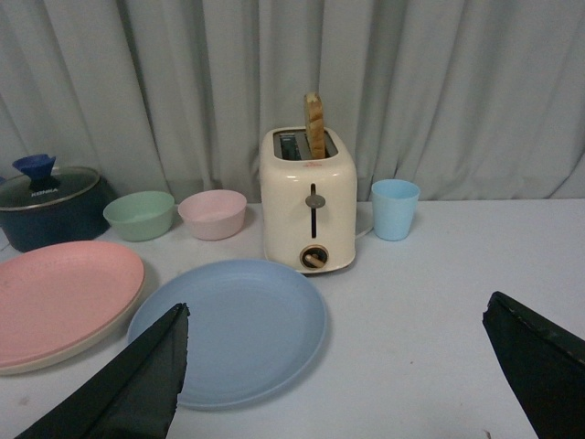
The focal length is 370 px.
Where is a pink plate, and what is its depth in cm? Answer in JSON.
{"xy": [68, 293], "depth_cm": 49.7}
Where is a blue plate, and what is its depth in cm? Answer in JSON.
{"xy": [259, 315], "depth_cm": 45.7}
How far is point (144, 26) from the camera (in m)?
0.55
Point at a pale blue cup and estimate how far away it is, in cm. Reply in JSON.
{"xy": [405, 194], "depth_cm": 60.4}
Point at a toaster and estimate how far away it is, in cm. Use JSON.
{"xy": [309, 194], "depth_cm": 45.3}
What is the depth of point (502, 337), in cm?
9.2
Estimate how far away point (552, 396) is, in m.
0.08
